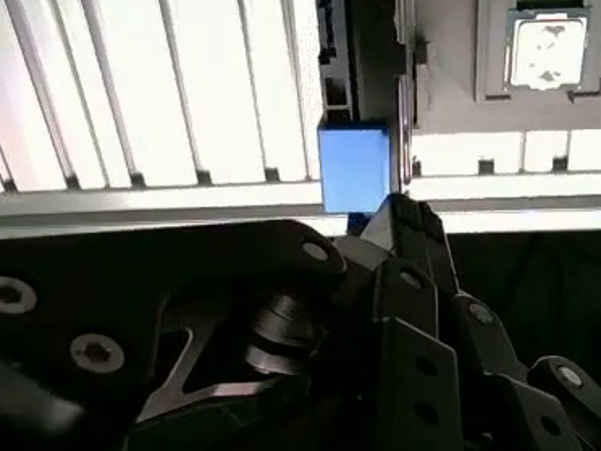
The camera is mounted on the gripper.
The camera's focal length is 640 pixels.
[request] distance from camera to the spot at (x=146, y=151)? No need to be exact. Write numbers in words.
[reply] three hundred seventy-four millimetres
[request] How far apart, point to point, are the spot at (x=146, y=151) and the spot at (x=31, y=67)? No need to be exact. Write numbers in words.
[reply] seventy-two millimetres
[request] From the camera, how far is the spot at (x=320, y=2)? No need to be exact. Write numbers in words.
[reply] one hundred seventy-three millimetres
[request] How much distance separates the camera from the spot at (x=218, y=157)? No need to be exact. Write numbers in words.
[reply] three hundred sixty-nine millimetres
